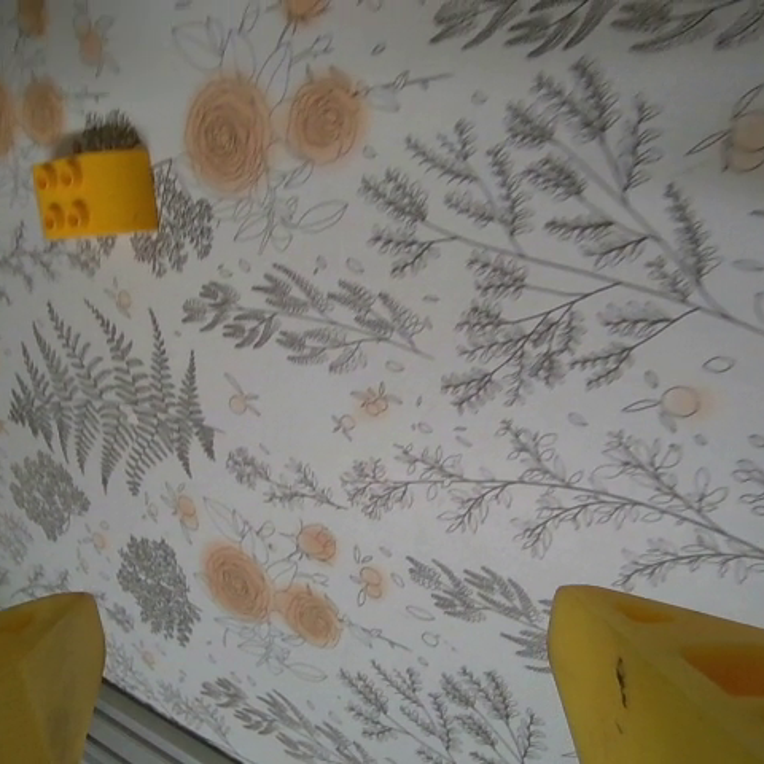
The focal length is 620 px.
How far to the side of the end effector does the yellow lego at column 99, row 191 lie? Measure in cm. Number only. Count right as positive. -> -9
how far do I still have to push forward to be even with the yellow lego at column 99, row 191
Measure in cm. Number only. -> 18
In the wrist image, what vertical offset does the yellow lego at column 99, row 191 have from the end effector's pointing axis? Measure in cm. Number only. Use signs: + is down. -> -4
